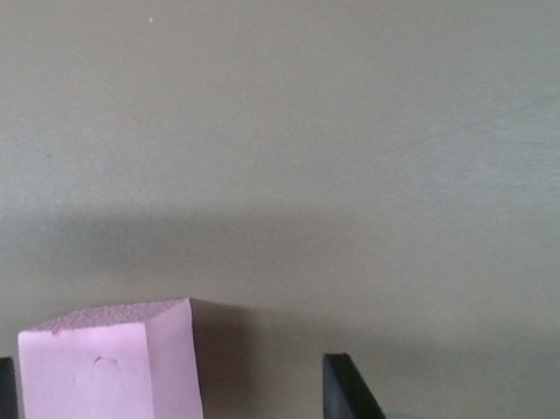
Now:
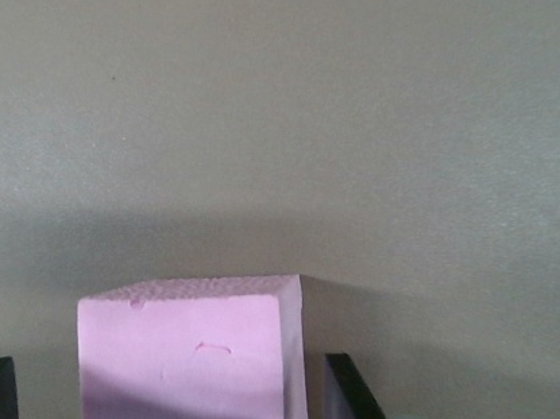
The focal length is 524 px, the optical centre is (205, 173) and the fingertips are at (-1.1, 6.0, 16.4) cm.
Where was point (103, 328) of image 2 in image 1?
[34, 350]
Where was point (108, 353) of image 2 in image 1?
[40, 366]
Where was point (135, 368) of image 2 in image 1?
[58, 375]
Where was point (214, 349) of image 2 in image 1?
[107, 361]
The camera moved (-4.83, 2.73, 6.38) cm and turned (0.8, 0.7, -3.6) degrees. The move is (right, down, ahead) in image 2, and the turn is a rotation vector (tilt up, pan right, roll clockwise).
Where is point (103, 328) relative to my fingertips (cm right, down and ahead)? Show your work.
Same point in image 1: (34, 350)
Lens distortion: small
Without the rotation = (34, 350) rotated by (-0.8, -0.7, 3.6) degrees = (15, 348)
Parallax in x = 15 - 103 = -88 px
Pixels from centre = 15 - 205 = -190 px
Depth = (focal length * move right - pixels from centre * move ahead) / parallax = (524 * (-4.83) - (-190) * 6.38) / (-88) = (-2530.92 - (-1212.2)) / (-88) = -1318.72 / (-88) = 15.0 cm
Right of the camera = (x - centre x) * depth / focal length = (103 - 205) * 15.0 / 524 = -2.9 cm
Down from the camera = (y - centre y) * depth / focal length = (328 - 173) * 15.0 / 524 = 4.4 cm
Offset = (right, down, depth) - fingertips = (-2.9, 4.4, 15.0) - (-1.1, 6.0, 16.4) = (-1.8, -1.6, -1.4) cm
If I closed now, would that point be between the fingertips? maybe
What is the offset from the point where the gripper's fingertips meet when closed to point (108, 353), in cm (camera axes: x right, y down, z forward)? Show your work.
Same point in image 1: (40, 366)
Lens distortion: small
Without the rotation = (40, 366) rotated by (-0.8, -0.7, 3.6) degrees = (20, 364)
Parallax in x = 20 - 108 = -88 px
Pixels from centre = 20 - 205 = -185 px
Depth = (focal length * move right - pixels from centre * move ahead) / parallax = (524 * (-4.83) - (-185) * 6.38) / (-88) = (-2530.92 - (-1180.3)) / (-88) = -1350.62 / (-88) = 15.3 cm
Right of the camera = (x - centre x) * depth / focal length = (108 - 205) * 15.3 / 524 = -2.8 cm
Down from the camera = (y - centre y) * depth / focal length = (353 - 173) * 15.3 / 524 = 5.3 cm
Offset = (right, down, depth) - fingertips = (-2.8, 5.3, 15.3) - (-1.1, 6.0, 16.4) = (-1.7, -0.7, -1.1) cm
If I closed now, would that point be between the fingertips? yes
